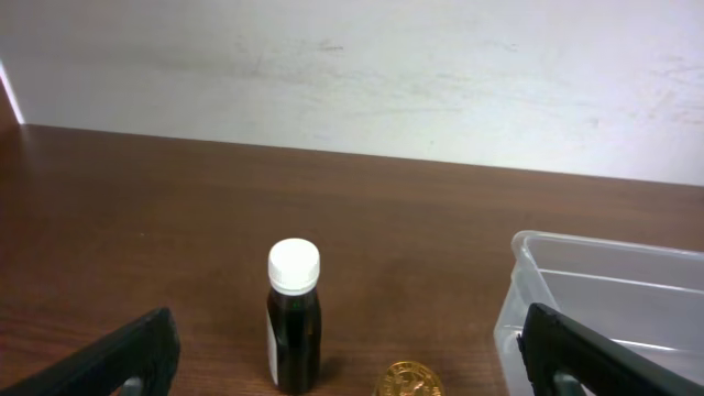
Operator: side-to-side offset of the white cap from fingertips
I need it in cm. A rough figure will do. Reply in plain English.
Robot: About 3 centimetres to the left, I think.
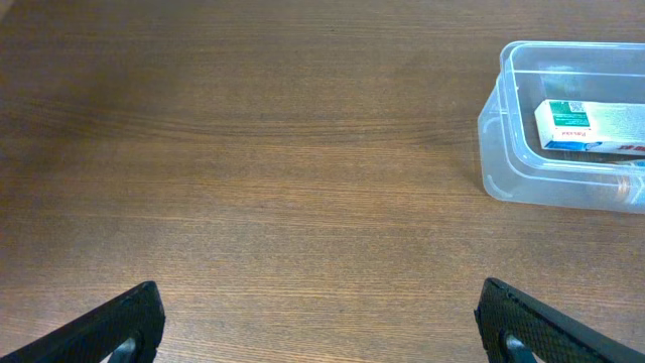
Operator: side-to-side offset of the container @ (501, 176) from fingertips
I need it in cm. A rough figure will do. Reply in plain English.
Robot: About 17 centimetres to the right, I think.
